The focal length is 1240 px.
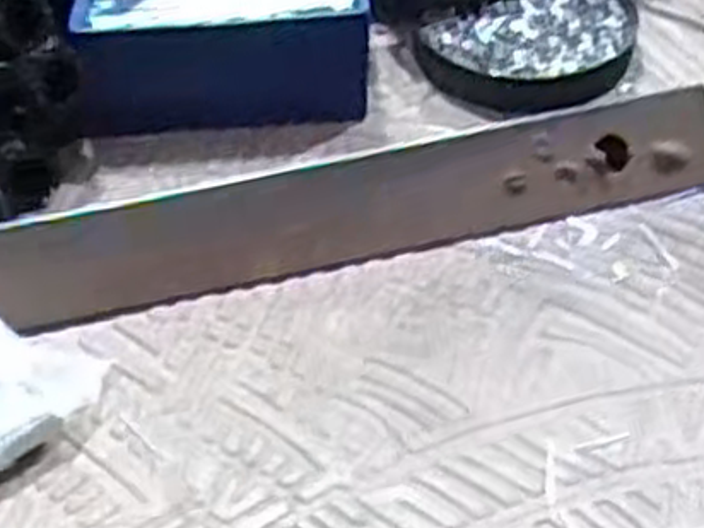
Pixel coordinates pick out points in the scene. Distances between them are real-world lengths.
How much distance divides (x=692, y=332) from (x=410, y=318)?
0.089 m

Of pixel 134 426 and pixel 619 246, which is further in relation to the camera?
pixel 619 246

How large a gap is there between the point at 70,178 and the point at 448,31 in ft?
0.520

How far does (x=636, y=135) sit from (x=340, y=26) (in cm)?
11.4

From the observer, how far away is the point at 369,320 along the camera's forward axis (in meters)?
0.410

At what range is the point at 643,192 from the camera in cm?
44.8

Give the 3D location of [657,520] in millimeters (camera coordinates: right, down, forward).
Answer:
(85, 72, 356)

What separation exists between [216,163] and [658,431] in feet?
0.627

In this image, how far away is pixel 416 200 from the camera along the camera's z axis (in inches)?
17.25

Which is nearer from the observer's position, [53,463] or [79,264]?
[53,463]

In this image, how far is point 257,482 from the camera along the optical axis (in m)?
0.364

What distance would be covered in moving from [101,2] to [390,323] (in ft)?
0.608

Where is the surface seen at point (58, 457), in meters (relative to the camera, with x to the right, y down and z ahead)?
(-0.090, 0.059, 0.373)

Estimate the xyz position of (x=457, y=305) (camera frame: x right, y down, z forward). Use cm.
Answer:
(3.4, 1.4, 41.5)

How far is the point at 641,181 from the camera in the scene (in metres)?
0.448

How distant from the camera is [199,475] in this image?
36.5 centimetres

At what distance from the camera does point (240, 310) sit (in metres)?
0.415

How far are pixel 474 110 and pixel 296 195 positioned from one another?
9.1cm

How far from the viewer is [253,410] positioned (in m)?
0.384

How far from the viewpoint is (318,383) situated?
0.392 meters

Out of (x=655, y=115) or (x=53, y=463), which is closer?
(x=53, y=463)
